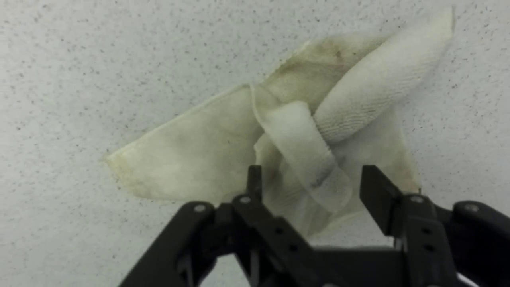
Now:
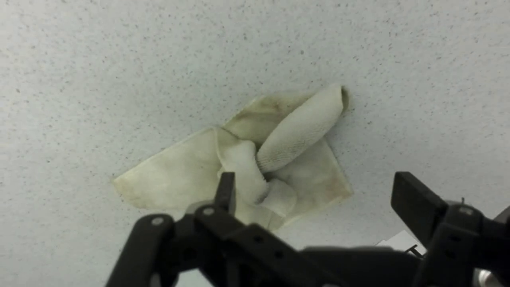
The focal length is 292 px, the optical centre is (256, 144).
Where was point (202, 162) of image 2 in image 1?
[228, 136]
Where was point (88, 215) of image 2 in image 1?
[73, 207]
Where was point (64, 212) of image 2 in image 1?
[41, 203]
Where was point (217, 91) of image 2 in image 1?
[256, 31]
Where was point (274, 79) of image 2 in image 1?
[335, 15]
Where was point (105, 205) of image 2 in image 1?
[96, 193]
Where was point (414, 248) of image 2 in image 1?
hidden
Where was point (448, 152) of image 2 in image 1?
out of view
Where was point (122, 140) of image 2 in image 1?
[121, 100]
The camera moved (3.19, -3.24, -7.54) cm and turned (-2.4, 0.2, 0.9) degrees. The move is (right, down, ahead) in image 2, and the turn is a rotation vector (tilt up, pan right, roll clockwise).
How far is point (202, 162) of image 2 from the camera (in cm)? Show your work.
Same point in image 1: (228, 136)
Lens distortion: small
Without the rotation = (228, 136) rotated by (2.4, -0.2, -0.9) degrees = (227, 124)
Disparity in y = 124 - 162 = -38 px
Pixels from centre = 124 - 144 = -20 px
Depth = (focal length × move down - pixels from centre × move ahead) / disparity = (292 × (-3.24) - (-20) × (-7.54)) / (-38) = (-946.08 - 150.8) / (-38) = -1096.88 / (-38) = 28.9 cm
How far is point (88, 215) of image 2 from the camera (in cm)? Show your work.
Same point in image 1: (73, 207)
Lens distortion: small
Without the rotation = (73, 207) rotated by (2.4, -0.2, -0.9) degrees = (74, 197)
Disparity in y = 197 - 215 = -18 px
Pixels from centre = 197 - 144 = 53 px
Depth = (focal length × move down - pixels from centre × move ahead) / disparity = (292 × (-3.24) - 53 × (-7.54)) / (-18) = (-946.08 - (-399.62)) / (-18) = -546.46 / (-18) = 30.4 cm
